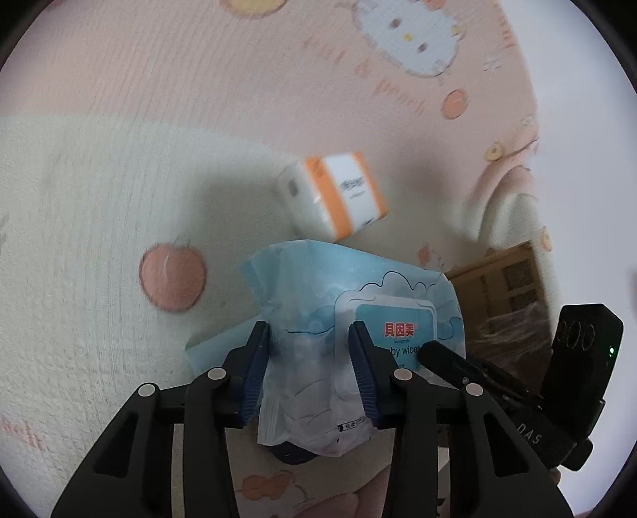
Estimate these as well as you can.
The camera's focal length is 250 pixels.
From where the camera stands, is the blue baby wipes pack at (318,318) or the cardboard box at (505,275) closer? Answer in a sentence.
That's the blue baby wipes pack.
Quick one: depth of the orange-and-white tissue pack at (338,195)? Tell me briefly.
Approximately 226 millimeters.
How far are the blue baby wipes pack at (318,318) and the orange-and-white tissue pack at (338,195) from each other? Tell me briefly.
About 149 millimeters.
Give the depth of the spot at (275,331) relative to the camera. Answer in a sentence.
I'd estimate 113 millimeters.
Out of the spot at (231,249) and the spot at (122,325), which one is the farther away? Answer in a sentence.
The farther one is the spot at (231,249).
